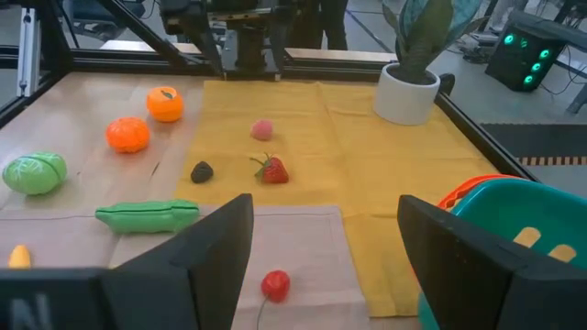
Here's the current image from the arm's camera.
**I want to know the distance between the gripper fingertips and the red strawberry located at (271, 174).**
Roughly 26.0cm.

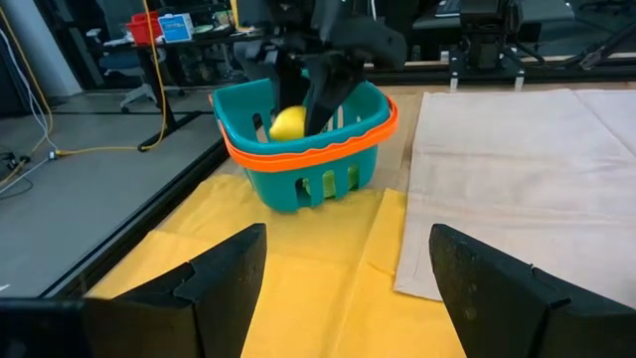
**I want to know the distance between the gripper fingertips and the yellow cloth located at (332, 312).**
Roughly 14.1cm.

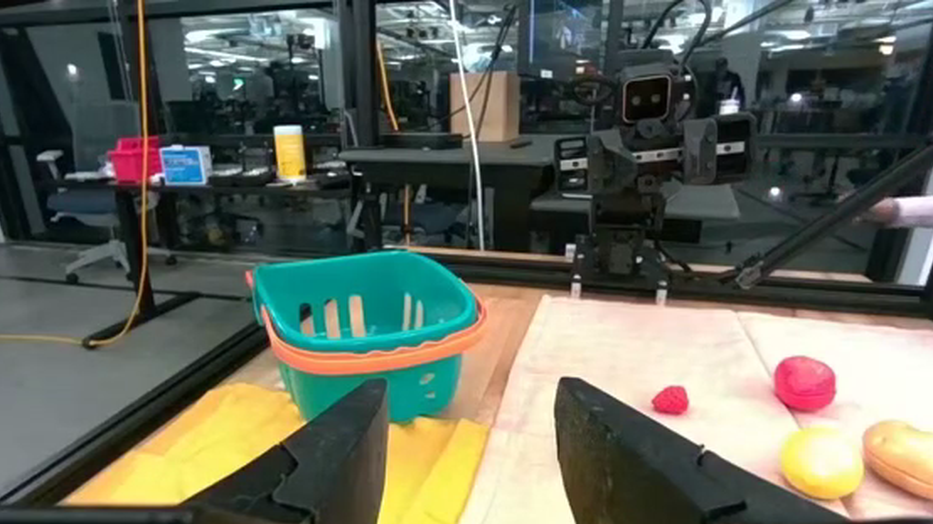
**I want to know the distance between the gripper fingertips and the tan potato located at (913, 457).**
Roughly 38.2cm.

